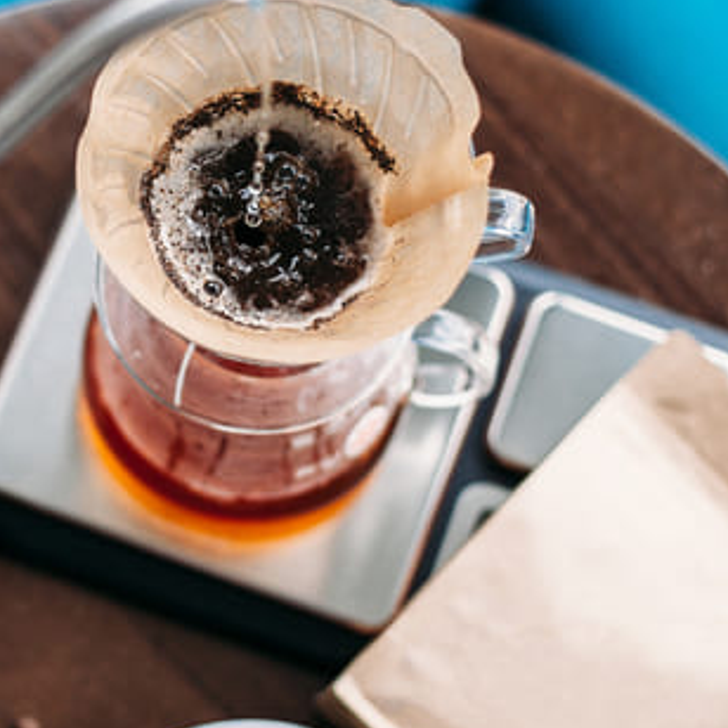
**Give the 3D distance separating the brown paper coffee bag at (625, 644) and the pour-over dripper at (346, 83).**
8 inches.

